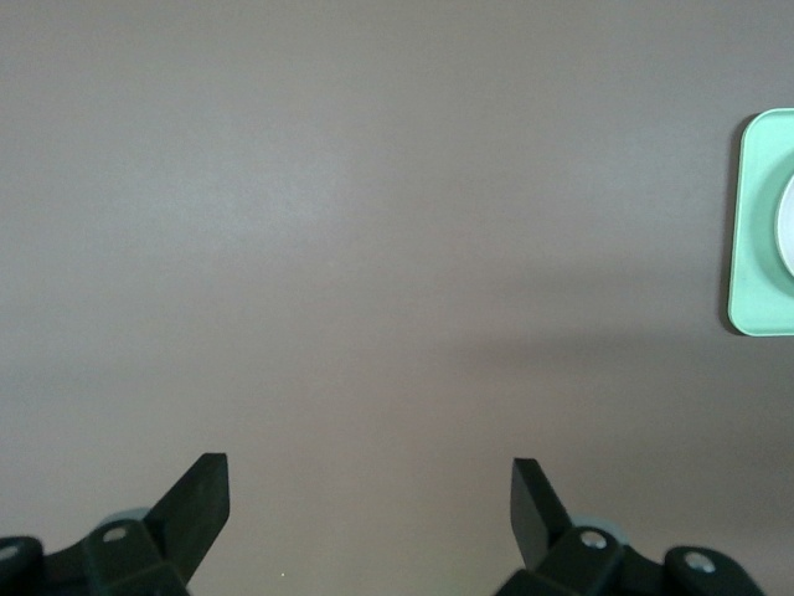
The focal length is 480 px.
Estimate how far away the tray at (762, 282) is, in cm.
56.7
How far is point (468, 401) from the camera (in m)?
0.61
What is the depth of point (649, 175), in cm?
56.9
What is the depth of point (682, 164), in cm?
56.6
